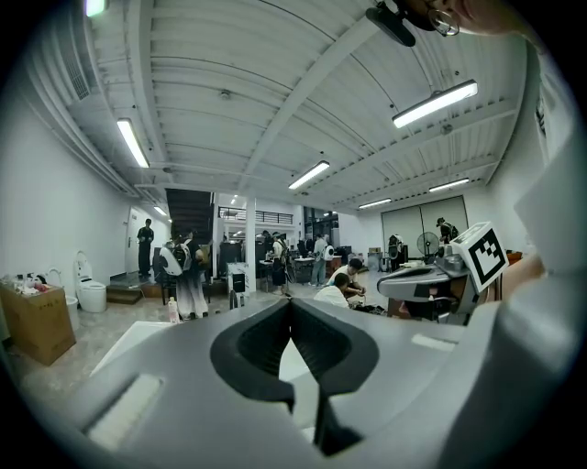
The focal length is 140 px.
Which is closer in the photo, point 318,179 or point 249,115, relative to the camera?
point 249,115

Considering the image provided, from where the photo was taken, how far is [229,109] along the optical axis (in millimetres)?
1376

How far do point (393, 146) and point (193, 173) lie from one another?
4.284 m

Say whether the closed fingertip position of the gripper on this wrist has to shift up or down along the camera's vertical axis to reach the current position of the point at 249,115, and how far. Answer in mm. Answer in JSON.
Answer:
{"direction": "up", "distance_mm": 1641}

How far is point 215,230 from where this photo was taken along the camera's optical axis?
3534mm

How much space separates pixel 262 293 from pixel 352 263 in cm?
230.8

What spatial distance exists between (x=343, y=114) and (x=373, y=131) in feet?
2.144

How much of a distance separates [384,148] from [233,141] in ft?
9.041

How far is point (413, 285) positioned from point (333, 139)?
2564 millimetres

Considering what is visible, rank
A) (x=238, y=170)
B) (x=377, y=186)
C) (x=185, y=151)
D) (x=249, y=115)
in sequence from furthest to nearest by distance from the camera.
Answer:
(x=377, y=186) > (x=238, y=170) > (x=185, y=151) > (x=249, y=115)

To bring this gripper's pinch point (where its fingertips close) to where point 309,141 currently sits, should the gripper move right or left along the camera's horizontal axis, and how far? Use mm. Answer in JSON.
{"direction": "right", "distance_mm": 353}

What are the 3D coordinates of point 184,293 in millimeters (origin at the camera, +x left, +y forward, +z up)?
(1652, 1785, -997)

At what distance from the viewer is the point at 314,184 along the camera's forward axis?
3.815 m

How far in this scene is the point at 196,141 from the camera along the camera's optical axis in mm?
1835

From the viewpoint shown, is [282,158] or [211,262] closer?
[282,158]

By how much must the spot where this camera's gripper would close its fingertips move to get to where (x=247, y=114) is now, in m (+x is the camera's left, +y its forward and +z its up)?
(0.568, 1.385, 1.647)

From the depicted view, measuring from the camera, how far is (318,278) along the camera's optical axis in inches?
155.77

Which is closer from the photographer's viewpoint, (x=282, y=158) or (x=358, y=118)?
(x=358, y=118)

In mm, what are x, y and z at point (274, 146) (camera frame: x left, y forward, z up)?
(246, 2224, 1521)

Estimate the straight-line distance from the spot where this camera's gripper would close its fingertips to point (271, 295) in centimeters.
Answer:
350.6

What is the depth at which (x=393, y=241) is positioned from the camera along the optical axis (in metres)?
4.129

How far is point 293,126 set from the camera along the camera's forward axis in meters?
1.787

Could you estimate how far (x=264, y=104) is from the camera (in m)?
1.378

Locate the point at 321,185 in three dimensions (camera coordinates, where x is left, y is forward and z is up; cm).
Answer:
(-91.3, 366.8, 127.6)

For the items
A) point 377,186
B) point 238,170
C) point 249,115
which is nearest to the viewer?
point 249,115

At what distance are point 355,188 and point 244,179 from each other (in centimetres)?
323.9

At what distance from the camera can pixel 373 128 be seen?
5.486ft
